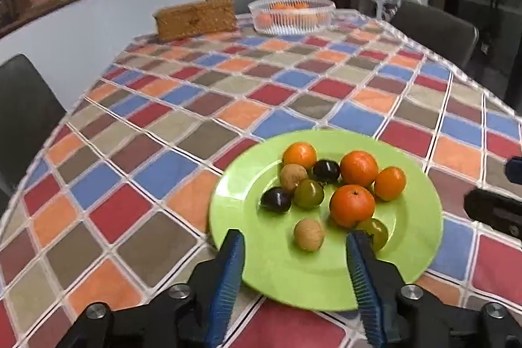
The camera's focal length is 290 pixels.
At what distance from the camera does the green plate at <251, 211> appear in meters? Answer in JSON. -> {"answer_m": 0.270}
Give your best guess for how wide the fruit at <351, 205> is. Report lengths in meters. Answer in JSON. -> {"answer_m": 0.041}
Work out how far the table at <147, 144> is from the green plate at <251, 211>. Report lengths in meters. Answer in JSON. -> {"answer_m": 0.210}
If you measured from the camera, would the fruit at <351, 205> or the table at <147, 144> be closer? Answer in JSON. -> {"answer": "fruit"}
